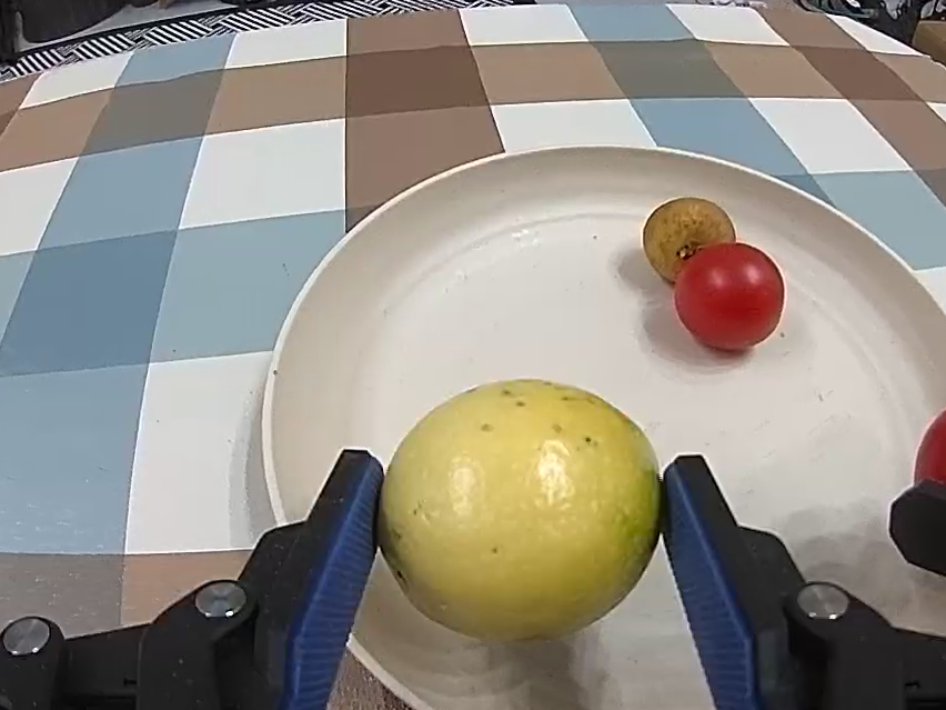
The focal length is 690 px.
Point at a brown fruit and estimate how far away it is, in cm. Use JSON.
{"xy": [686, 239], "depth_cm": 23.5}
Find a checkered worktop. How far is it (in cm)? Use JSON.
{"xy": [43, 283], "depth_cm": 24.4}
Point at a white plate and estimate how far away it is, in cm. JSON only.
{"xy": [432, 302], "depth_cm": 24.2}
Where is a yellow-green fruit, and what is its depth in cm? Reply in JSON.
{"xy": [521, 512], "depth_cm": 10.1}
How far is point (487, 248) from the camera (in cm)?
25.5
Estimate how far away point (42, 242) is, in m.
0.261
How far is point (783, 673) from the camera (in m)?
0.065
